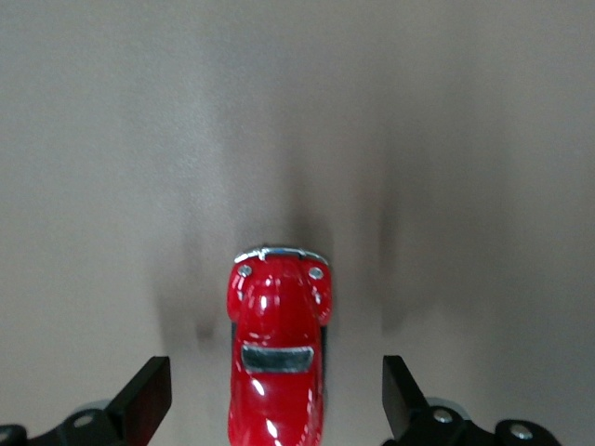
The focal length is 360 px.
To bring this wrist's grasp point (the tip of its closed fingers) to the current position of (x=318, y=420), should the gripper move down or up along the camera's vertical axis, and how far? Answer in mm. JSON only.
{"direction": "down", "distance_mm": 22}

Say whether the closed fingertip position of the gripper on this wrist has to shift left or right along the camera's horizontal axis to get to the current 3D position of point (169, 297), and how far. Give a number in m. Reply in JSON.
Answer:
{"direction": "left", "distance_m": 0.050}

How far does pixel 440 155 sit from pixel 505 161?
30mm

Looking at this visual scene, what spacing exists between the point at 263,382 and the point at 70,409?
104mm

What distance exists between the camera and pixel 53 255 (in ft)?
0.528

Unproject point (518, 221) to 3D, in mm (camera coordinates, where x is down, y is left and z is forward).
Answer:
(-3, -101, 166)

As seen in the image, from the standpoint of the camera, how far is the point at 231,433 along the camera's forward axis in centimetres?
15.2

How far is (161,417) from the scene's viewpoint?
0.142 metres

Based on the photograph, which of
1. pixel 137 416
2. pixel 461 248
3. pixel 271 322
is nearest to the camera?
pixel 137 416

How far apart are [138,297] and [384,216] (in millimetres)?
119

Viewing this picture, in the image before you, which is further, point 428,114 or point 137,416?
point 428,114

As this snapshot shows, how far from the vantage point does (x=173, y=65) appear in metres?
0.150

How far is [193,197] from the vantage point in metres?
0.159

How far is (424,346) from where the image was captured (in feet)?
0.569

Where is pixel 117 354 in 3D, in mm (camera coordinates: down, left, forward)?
(60, 86, 169)

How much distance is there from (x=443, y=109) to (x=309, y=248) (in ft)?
0.280

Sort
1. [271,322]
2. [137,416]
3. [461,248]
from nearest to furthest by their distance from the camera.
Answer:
[137,416], [271,322], [461,248]

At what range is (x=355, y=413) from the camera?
178 mm

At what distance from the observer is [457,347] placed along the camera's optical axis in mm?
174

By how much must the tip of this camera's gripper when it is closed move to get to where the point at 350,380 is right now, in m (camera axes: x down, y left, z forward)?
(0.013, -0.035, 0.011)

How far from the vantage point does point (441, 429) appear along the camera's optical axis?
0.098 m

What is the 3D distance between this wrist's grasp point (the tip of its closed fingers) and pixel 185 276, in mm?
58

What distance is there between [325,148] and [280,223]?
3.9 centimetres

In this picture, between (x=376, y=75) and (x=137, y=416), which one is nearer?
(x=137, y=416)

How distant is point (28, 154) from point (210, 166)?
7.8cm

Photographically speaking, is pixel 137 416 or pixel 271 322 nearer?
pixel 137 416

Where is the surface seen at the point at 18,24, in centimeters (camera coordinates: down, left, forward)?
(-8.2, 11.5, 14.6)
